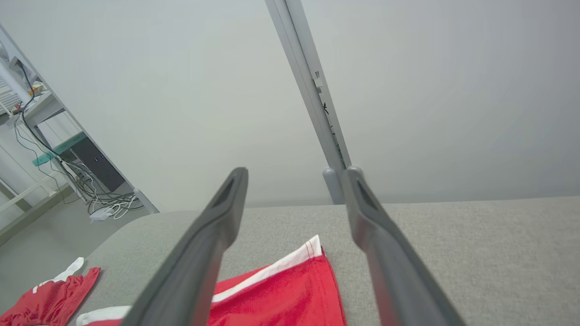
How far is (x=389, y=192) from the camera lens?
26.03 inches

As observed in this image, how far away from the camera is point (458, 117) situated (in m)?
0.479

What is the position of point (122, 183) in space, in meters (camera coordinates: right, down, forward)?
(-1.334, 0.167, 1.975)

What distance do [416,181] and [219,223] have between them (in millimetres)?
630

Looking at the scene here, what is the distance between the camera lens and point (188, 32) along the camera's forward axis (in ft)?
1.956

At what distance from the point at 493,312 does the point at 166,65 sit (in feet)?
2.649

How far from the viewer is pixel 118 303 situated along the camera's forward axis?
364 mm

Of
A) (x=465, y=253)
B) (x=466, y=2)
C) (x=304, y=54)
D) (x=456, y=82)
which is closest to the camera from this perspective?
(x=465, y=253)

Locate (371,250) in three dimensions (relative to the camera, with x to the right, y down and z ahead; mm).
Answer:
(27, 28, 77)

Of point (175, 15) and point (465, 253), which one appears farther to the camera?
point (175, 15)

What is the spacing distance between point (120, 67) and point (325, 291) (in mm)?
855

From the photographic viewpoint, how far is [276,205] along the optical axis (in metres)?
0.867

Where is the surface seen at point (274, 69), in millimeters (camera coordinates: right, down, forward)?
(-36, -218, 570)

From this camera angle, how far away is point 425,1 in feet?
1.289

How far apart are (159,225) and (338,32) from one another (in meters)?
0.561

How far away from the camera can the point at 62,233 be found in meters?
1.762

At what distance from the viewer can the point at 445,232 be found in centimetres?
27.2

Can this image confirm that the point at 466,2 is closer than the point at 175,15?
Yes

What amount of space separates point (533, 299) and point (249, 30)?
2.005 ft

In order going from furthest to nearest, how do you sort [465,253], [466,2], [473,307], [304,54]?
[304,54]
[466,2]
[465,253]
[473,307]

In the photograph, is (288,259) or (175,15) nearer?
(288,259)

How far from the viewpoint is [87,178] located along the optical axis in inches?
73.67

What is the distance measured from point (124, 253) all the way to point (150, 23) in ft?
1.806
